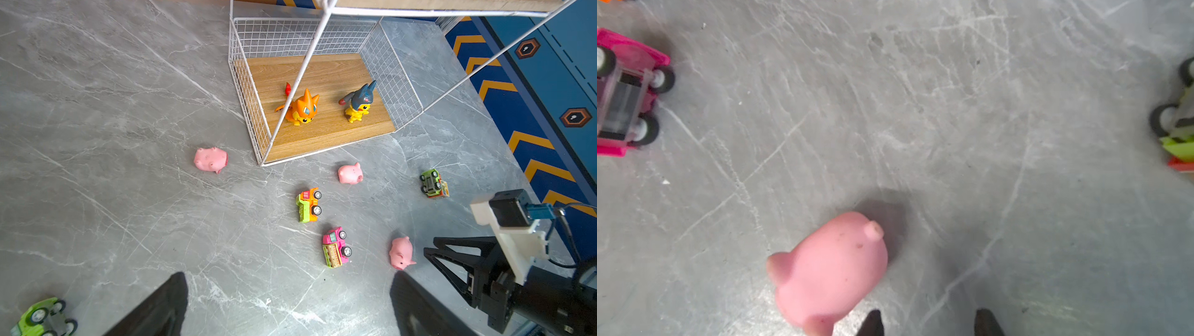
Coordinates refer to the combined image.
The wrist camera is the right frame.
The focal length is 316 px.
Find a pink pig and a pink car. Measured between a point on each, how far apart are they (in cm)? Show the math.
Pink pig: at (830, 270), depth: about 10.9 cm
Pink car: at (602, 93), depth: about 12.4 cm
Gap in the image plane: about 11.2 cm
Depth gap = 12.4 - 10.9 = 1.5 cm
Straight-line distance = sqrt(gap in the image plane^2 + depth gap^2) = sqrt(11.2^2 + 1.5^2) = 11.3 cm
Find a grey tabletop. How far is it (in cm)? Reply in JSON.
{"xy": [1026, 166], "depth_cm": 13.1}
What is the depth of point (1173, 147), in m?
0.12
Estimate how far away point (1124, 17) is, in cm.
13.5
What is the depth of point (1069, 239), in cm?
12.7
